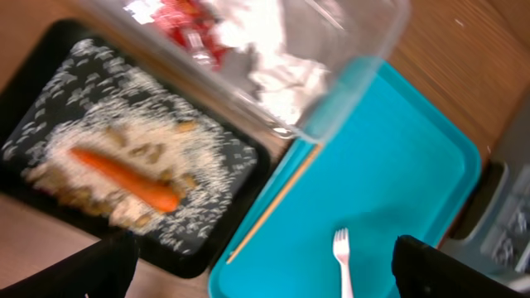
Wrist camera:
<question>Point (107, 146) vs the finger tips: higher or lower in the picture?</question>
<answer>higher</answer>
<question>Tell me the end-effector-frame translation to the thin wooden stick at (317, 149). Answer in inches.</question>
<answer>right: 2.8 in / down: 3.7 in / forward: 10.6 in</answer>
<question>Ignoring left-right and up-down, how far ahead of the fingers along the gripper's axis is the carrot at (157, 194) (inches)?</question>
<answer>7.2 in</answer>
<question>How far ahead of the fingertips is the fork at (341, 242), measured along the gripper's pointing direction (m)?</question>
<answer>0.229 m</answer>
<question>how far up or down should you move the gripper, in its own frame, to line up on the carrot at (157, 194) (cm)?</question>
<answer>down: 11.0 cm</answer>
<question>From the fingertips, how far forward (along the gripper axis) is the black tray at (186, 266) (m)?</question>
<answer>0.171 m</answer>
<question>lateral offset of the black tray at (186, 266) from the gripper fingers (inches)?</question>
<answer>left: 4.0 in</answer>
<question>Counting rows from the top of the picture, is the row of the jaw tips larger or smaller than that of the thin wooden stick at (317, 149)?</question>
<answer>larger</answer>
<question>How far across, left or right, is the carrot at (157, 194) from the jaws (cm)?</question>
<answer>left: 12.4 cm</answer>
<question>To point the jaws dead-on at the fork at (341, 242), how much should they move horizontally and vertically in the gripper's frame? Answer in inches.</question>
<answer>right: 4.5 in / down: 9.1 in</answer>
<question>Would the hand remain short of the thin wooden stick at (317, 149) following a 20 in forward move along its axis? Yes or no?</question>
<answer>no</answer>
